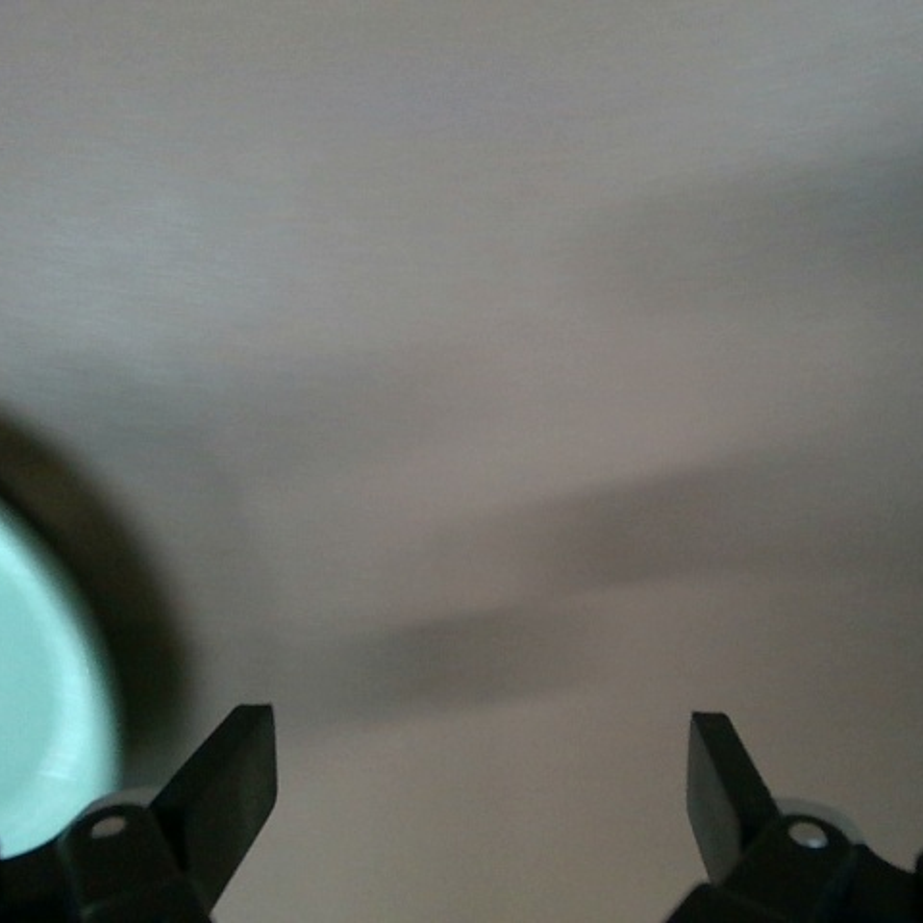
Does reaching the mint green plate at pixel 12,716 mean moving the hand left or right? left
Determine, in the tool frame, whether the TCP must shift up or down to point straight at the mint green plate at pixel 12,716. down
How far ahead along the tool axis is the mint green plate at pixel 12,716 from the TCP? 3.1 in
